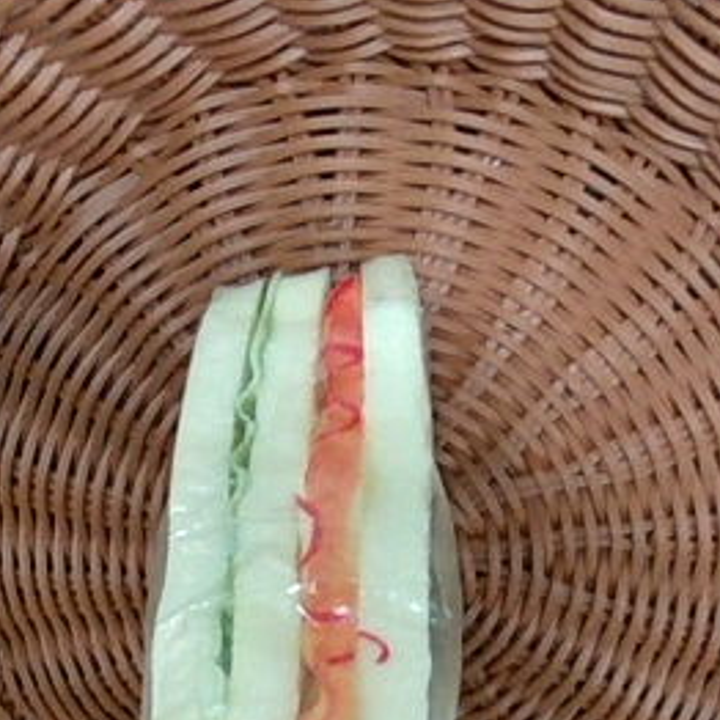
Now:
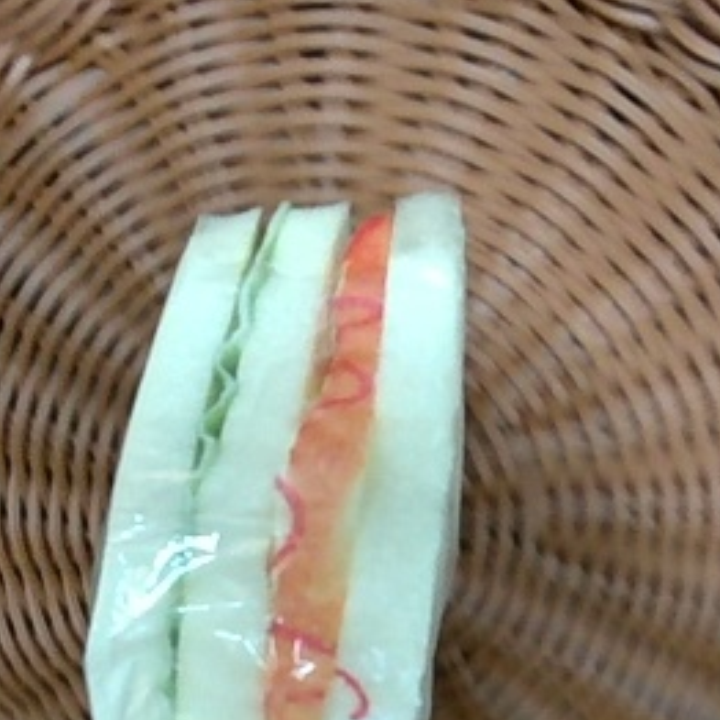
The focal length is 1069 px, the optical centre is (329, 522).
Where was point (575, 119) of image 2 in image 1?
[559, 198]
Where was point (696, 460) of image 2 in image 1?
[683, 489]
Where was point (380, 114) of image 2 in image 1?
[387, 203]
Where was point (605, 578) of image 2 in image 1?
[609, 598]
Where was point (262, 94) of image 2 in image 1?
[280, 190]
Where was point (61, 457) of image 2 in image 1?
[118, 516]
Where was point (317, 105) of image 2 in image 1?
[330, 198]
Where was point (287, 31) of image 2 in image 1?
[299, 134]
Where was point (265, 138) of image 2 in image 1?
[285, 229]
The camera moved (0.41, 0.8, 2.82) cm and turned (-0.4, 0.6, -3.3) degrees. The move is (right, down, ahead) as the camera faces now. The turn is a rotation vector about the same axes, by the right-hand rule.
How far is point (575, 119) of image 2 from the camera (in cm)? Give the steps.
Same point in image 1: (559, 198)
Lens distortion: small
Corrected for the turn = (559, 198) rotated by (0.4, -0.6, 3.3) degrees = (566, 204)
Shift in y = 204 − 119 = 85 px
Pixels from centre = 204 − 522 = -318 px
Depth = (focal length × move down − pixels from centre × move ahead) ÷ shift = (1069 × 0.8 − (-318) × 2.82) ÷ 85 = (855.2 − (-896.76)) ÷ 85 = 1751.96 ÷ 85 = 20.6 cm
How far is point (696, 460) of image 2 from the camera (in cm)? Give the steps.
Same point in image 1: (683, 489)
Lens distortion: small
Corrected for the turn = (683, 489) rotated by (0.4, -0.6, 3.3) degrees = (672, 502)
Shift in y = 502 − 460 = 42 px
Pixels from centre = 502 − 522 = -20 px
Depth = (focal length × move down − pixels from centre × move ahead) ÷ shift = (1069 × 0.8 − (-20) × 2.82) ÷ 42 = (855.2 − (-56.4)) ÷ 42 = 911.6 ÷ 42 = 21.7 cm
